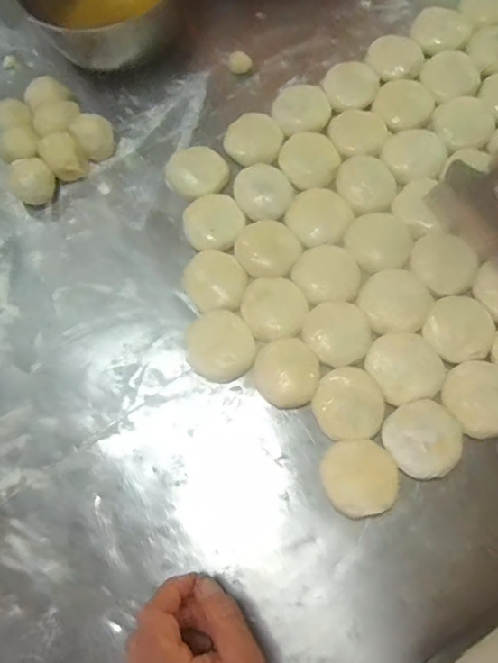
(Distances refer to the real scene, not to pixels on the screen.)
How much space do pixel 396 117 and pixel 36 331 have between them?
404 millimetres

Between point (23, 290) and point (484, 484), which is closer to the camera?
point (484, 484)

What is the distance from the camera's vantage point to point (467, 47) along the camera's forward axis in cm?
52.7

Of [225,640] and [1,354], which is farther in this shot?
[1,354]

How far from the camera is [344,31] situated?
57.3 cm

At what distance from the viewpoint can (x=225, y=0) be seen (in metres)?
0.61

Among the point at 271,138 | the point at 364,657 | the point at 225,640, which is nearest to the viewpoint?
the point at 225,640

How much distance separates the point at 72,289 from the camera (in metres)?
0.49

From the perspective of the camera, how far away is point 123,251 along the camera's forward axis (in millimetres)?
507

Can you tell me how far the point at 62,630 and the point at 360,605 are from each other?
23.3 cm

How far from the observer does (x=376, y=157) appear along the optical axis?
50.4 centimetres

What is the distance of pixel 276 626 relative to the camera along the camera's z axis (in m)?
0.40

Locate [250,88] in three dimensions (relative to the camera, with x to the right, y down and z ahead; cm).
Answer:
(0.1, -26.0, 55.7)

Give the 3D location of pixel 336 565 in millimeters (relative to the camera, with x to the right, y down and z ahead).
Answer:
(69, 183, 408)

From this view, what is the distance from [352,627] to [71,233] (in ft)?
1.40

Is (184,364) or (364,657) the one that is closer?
(364,657)

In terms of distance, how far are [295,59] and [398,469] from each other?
44.1cm

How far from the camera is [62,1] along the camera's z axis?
1.911 ft

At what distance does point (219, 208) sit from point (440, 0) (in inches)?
13.28

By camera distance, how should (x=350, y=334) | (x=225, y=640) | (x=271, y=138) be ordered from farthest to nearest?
(x=271, y=138), (x=350, y=334), (x=225, y=640)

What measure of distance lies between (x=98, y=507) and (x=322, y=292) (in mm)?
267

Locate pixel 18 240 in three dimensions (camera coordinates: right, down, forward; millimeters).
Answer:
(-228, -91, 516)

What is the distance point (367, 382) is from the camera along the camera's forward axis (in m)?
0.44
